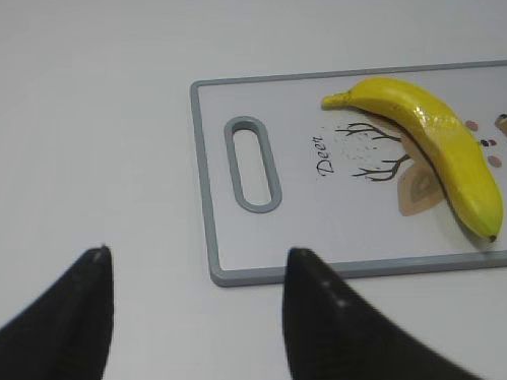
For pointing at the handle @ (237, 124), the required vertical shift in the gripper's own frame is down.
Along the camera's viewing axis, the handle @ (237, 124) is 472 millimeters out.
